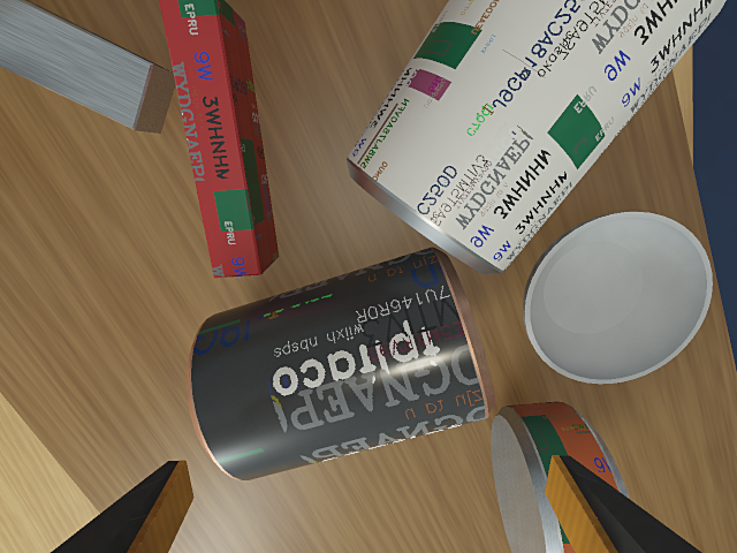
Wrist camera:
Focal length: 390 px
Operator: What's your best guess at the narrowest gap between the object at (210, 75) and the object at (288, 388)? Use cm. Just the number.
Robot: 1
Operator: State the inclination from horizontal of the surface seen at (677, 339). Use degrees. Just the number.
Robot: 76
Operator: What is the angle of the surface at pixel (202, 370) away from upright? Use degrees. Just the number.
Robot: 45
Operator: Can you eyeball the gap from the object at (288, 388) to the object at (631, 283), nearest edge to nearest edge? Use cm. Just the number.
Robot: 3
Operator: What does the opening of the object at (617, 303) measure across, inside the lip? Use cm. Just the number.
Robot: 8
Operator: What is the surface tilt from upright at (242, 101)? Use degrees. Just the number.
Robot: 0
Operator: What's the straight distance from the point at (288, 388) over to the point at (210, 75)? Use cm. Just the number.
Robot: 12
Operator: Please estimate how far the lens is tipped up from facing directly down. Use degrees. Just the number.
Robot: 17
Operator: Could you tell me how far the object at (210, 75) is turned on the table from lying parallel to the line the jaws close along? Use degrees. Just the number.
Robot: 86
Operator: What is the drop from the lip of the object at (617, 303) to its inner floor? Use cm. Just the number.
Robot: 2
